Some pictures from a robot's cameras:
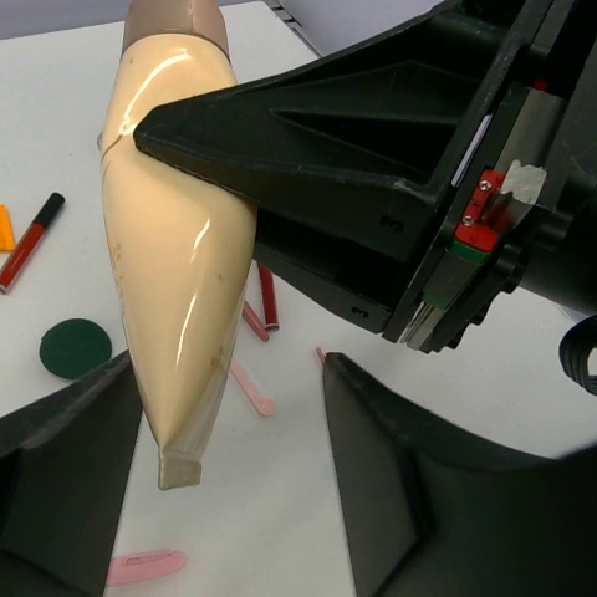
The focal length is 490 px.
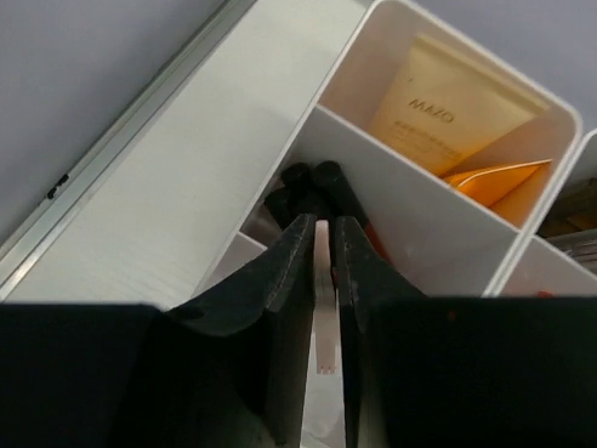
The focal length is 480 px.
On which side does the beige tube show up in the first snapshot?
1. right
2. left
2. left
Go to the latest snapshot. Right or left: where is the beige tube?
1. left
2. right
2. right
